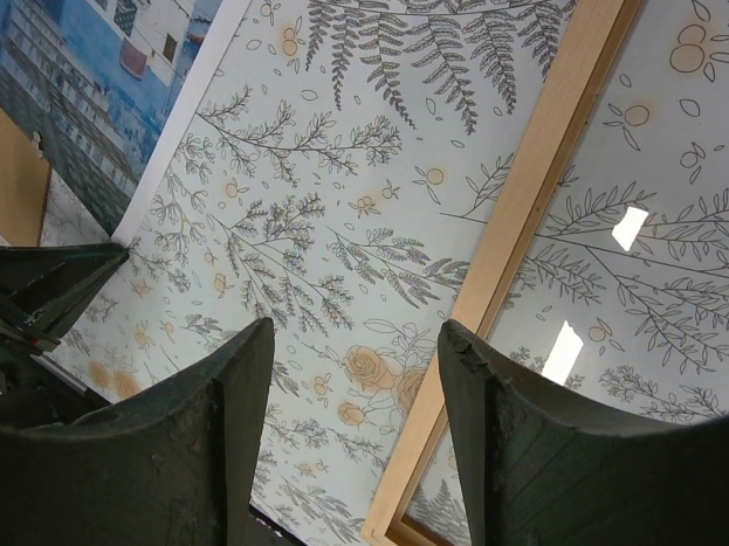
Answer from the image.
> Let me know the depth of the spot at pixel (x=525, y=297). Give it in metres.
0.225
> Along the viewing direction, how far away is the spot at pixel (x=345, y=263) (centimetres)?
26.7
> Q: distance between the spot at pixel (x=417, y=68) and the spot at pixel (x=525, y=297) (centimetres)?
12.2
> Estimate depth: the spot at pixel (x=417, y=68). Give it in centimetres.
21.9
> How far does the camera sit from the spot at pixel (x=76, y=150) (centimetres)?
34.7
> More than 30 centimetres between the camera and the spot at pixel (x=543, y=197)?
no
